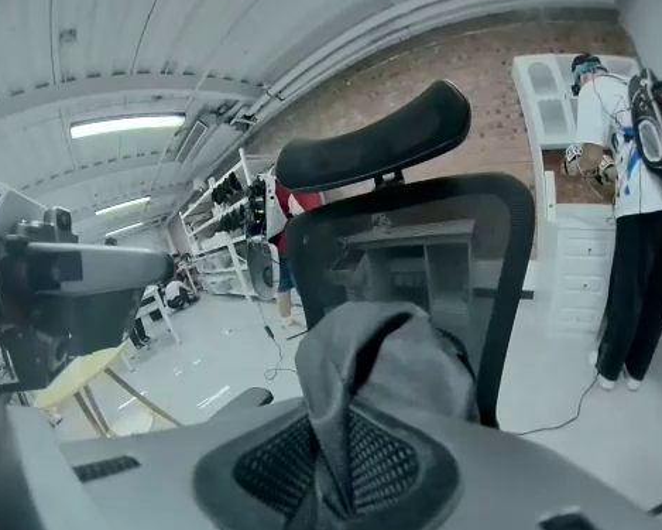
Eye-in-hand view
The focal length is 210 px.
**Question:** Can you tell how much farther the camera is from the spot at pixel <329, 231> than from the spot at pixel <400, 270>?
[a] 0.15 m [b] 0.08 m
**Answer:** b

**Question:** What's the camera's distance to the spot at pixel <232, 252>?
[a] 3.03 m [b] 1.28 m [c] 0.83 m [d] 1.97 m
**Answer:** a

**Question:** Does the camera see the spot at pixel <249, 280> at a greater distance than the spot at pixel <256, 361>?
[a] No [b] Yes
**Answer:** b

